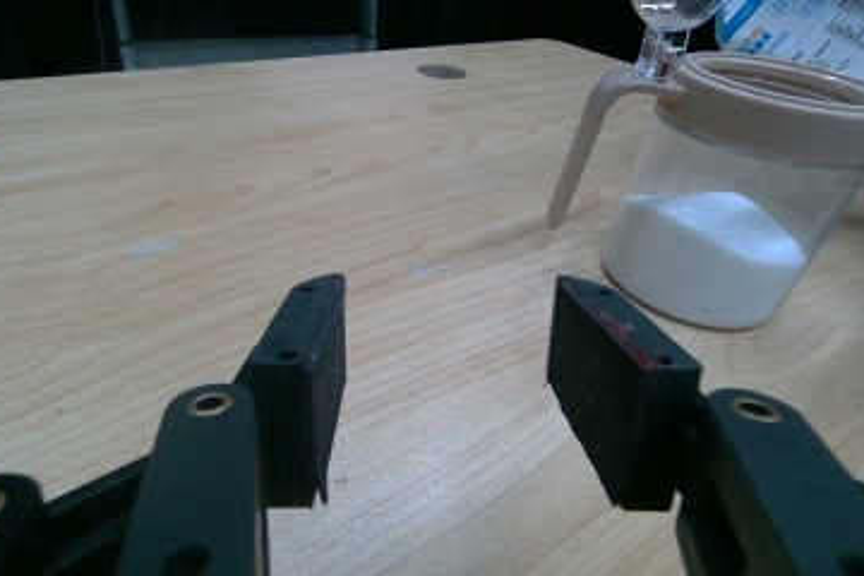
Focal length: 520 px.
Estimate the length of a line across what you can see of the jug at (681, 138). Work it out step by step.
Actual span ≈ 10.3 cm
Opposite edges: (599, 81), (821, 236)
Apparent span = √((821 − 599)² + (236 − 81)²) = 271 px
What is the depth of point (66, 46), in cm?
136.2
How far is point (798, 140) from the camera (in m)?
0.169
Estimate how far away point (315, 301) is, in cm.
9.1
